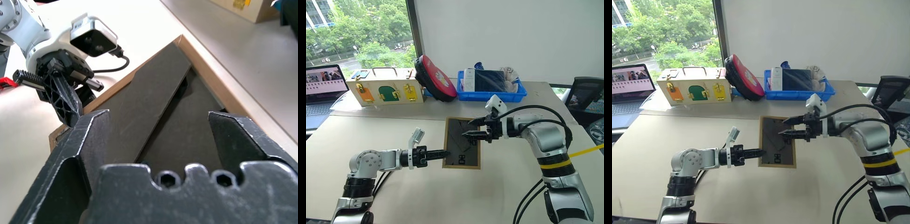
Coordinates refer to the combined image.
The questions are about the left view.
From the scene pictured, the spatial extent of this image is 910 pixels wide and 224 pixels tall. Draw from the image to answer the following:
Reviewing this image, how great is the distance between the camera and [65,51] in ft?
0.648

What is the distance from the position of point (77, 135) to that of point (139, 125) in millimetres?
84

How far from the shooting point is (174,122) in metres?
0.145

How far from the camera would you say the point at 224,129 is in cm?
8.5

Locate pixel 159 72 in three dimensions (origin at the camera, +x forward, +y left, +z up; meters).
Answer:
(0.155, -0.011, 0.033)

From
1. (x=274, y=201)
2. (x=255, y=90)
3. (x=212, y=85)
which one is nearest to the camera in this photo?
(x=274, y=201)

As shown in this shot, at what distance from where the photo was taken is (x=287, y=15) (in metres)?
0.284

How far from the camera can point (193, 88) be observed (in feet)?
0.484

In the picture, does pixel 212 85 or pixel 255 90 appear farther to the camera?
pixel 255 90

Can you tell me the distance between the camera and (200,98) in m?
0.143

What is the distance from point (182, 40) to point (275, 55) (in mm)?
266

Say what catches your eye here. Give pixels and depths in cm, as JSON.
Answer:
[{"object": "fold-out stand", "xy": [153, 107], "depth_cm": 14.8}]

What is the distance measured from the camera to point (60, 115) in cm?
16.9

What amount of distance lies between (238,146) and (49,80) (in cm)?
18.4

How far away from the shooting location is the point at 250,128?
0.071m

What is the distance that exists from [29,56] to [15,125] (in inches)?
6.64

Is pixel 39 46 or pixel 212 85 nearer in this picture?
pixel 212 85

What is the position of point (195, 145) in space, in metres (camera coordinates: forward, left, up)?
(0.126, -0.033, -0.023)
